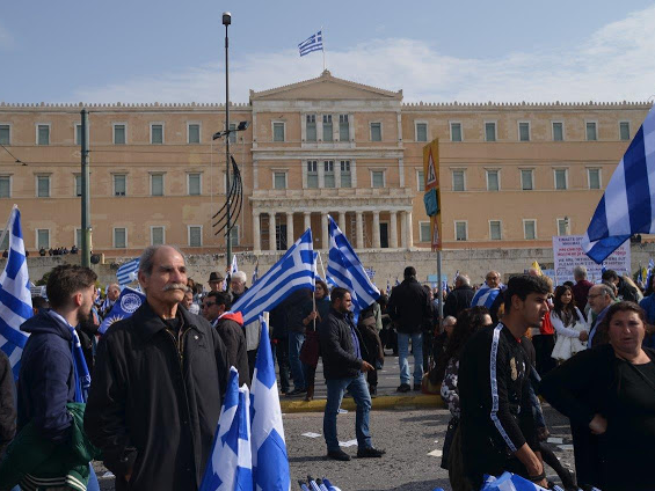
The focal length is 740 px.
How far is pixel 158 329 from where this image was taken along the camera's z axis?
3013 millimetres

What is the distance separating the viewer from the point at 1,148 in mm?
47197

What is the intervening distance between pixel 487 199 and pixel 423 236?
17.5 ft

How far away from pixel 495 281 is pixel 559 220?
43.5 m

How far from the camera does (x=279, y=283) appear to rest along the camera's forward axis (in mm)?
7492

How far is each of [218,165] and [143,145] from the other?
5.01 metres

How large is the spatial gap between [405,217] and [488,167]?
733cm

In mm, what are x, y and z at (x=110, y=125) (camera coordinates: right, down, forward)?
(-14040, -7771, 47953)

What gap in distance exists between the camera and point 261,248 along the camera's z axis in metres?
47.7

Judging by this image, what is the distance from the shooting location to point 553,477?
566cm

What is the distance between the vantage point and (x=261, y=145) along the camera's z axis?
4836 centimetres

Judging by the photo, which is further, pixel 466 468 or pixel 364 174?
pixel 364 174

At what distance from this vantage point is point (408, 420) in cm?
809

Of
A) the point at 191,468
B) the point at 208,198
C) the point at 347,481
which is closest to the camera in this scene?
the point at 191,468

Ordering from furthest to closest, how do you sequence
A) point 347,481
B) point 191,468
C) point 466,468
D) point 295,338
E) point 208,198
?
point 208,198 > point 295,338 > point 347,481 > point 466,468 > point 191,468

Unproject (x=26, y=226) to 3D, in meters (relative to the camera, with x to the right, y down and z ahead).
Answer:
(-19.25, -1.22, 47.24)

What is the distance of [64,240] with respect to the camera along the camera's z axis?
155 ft

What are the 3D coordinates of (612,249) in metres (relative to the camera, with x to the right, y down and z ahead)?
(1.38, 0.02, 3.61)

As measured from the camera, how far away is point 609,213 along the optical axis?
3.37 m

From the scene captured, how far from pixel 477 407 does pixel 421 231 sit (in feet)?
152

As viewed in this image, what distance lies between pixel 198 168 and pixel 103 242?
7725 mm

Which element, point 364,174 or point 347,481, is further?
point 364,174

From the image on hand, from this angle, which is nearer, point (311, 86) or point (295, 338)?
point (295, 338)
